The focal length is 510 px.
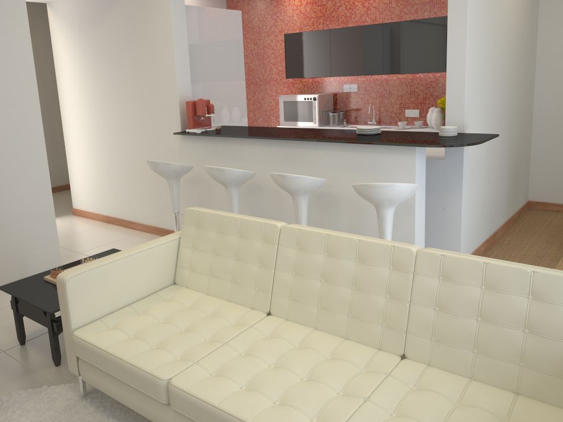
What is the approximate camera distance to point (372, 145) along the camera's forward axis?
3.90 metres

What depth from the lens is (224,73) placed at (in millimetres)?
5828

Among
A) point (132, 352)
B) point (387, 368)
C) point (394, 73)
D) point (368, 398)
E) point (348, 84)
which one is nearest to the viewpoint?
point (368, 398)

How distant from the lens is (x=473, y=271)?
217 cm

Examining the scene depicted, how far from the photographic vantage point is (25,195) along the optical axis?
458cm

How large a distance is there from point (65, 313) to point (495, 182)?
4.02 m

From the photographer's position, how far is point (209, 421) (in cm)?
212

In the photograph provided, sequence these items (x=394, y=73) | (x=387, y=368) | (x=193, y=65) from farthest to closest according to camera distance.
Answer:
1. (x=394, y=73)
2. (x=193, y=65)
3. (x=387, y=368)

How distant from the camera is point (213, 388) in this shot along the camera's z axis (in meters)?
2.20

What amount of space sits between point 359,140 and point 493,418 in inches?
94.3

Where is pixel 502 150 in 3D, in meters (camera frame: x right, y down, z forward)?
(2.20, -0.61, 5.04)

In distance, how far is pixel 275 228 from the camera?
281 cm

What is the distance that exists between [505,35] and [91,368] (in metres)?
4.44

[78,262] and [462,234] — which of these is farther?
[462,234]

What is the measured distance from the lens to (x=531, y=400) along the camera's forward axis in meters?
2.02

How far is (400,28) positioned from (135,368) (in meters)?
5.45

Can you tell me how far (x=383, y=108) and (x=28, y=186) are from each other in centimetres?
469

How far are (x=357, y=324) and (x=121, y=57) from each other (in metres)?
4.34

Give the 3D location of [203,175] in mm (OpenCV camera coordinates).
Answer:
(-796, -365, 5145)

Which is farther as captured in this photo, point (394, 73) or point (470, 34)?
point (394, 73)

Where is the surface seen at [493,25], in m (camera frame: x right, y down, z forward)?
(1.87, -1.64, 4.37)

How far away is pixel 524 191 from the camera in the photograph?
602cm

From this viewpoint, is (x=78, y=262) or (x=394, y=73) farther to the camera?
(x=394, y=73)
